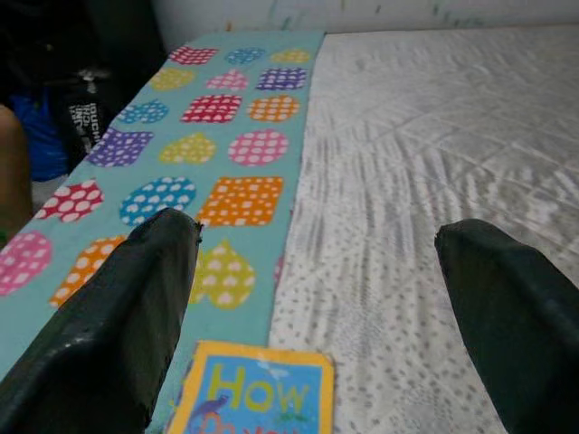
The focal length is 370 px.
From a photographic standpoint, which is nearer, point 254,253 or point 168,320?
point 168,320

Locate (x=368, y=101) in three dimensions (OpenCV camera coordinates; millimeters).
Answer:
(187, -264, 865)

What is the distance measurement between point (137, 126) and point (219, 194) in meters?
0.350

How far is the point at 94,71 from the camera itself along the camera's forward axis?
108.4 centimetres

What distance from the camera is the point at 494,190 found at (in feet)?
1.972

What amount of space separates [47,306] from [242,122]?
0.523m

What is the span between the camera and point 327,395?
14.88 inches

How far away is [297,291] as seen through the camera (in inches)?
19.15

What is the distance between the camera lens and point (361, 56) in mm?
1072

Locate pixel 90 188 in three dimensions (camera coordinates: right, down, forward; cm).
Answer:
(-37.7, -4.9, 70.0)

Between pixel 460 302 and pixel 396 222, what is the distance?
486 mm

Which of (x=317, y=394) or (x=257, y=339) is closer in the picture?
(x=317, y=394)

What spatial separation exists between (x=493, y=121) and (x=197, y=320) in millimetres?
693

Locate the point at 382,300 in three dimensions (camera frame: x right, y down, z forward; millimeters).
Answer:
(117, 109, 464)

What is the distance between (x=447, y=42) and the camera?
1.116m

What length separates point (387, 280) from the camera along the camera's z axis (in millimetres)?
486

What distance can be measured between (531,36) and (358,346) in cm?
116.3

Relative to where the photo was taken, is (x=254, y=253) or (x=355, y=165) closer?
(x=254, y=253)

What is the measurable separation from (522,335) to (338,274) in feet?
1.439

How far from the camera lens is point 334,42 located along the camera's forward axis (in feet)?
3.873

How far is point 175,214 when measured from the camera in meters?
0.091

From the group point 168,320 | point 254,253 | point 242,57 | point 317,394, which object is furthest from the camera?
point 242,57

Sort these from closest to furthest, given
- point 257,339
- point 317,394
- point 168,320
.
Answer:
point 168,320
point 317,394
point 257,339
